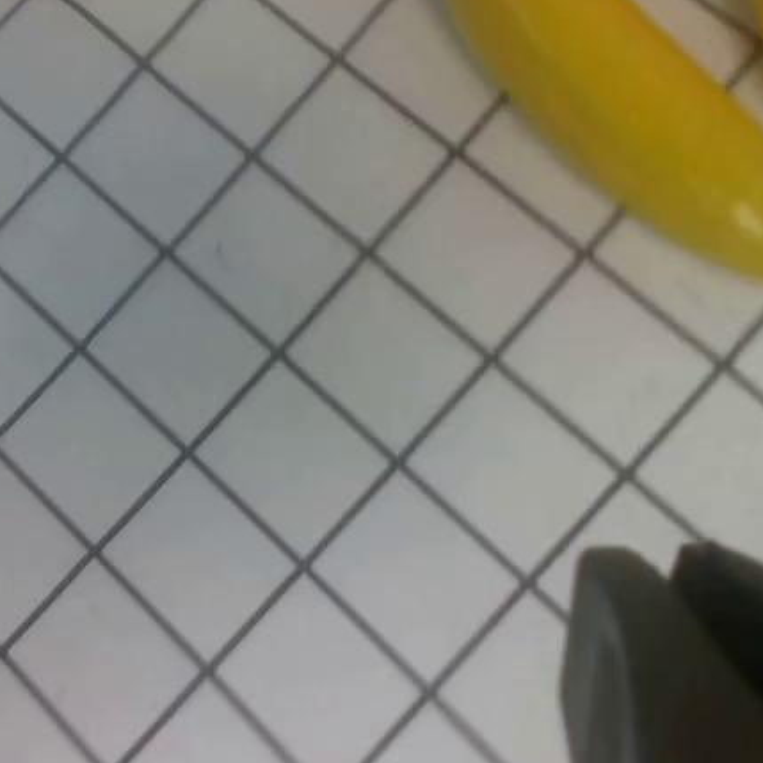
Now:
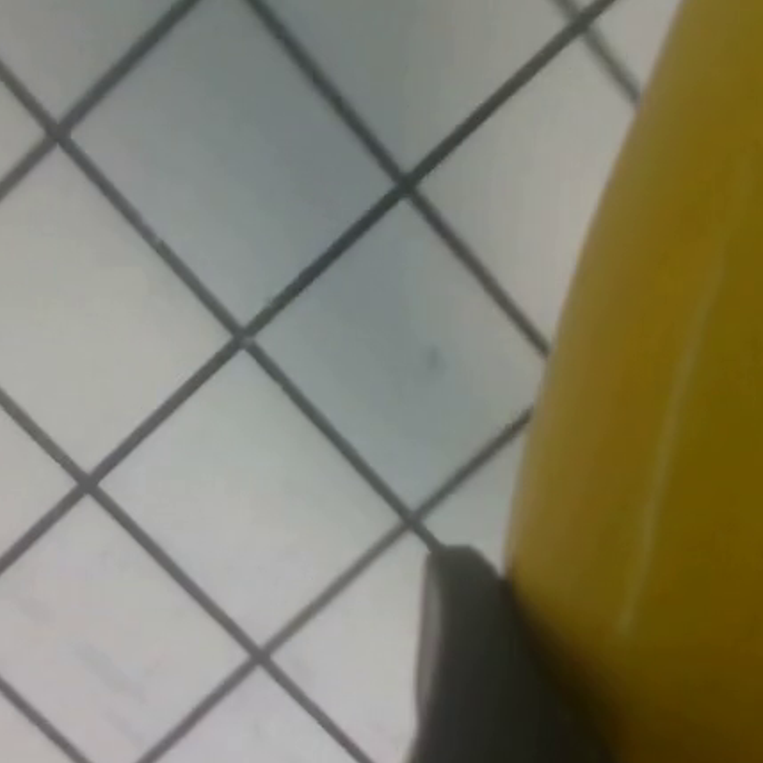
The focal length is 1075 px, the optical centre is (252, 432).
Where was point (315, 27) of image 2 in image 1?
out of view
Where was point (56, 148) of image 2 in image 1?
out of view
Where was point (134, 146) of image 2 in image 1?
out of view
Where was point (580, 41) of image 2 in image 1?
out of view
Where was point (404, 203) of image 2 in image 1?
out of view
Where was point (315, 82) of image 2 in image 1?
out of view
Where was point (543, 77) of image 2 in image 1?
out of view
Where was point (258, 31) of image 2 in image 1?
out of view
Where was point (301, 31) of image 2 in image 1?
out of view
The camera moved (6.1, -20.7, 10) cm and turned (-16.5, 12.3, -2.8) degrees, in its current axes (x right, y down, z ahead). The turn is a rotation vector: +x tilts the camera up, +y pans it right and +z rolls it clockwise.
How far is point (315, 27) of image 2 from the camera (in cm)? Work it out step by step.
In image 1: out of view, so can't triangulate
Depth by eye: about 23.8 cm
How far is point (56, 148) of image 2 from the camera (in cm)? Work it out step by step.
In image 1: out of view, so can't triangulate
Depth by eye: about 23.8 cm
